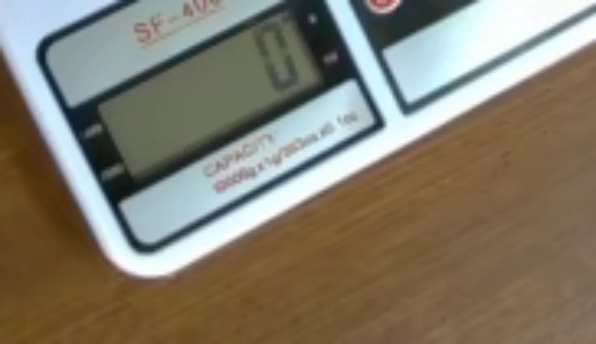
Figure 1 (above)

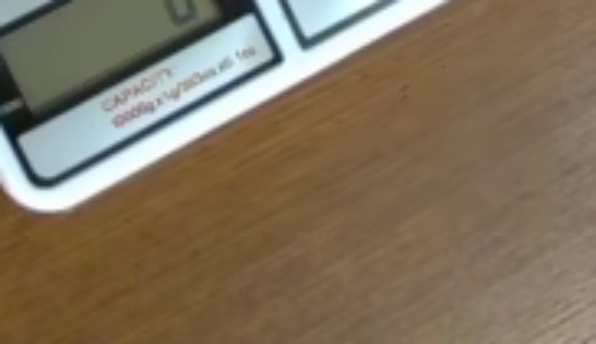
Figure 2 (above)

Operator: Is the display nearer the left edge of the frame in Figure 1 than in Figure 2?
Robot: No
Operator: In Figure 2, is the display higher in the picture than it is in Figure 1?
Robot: Yes
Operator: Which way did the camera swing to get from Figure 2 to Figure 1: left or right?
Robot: Left
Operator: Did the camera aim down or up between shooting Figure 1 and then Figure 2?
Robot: Down
